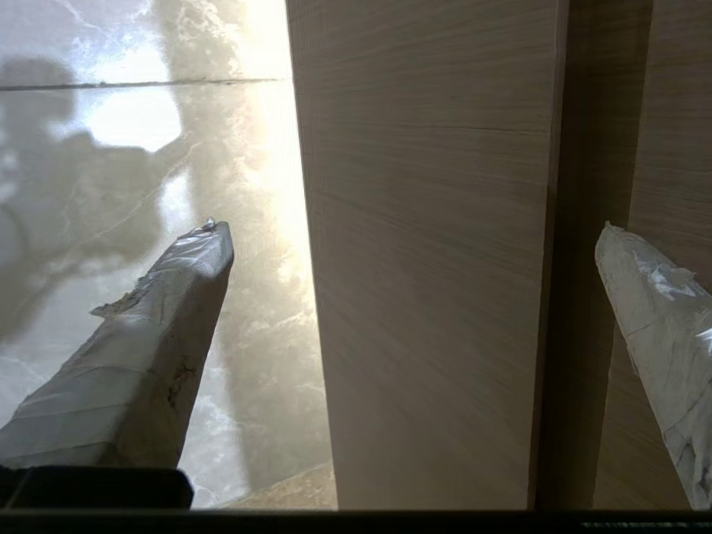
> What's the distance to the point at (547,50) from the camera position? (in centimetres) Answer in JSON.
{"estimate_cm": 16.9}
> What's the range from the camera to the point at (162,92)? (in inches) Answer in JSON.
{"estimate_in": 22.0}
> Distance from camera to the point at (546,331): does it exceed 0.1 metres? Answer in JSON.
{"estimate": true}
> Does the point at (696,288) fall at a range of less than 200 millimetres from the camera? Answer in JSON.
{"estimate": true}
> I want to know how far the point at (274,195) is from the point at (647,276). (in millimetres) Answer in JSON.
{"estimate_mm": 590}
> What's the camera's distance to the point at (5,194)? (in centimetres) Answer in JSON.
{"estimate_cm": 51.9}
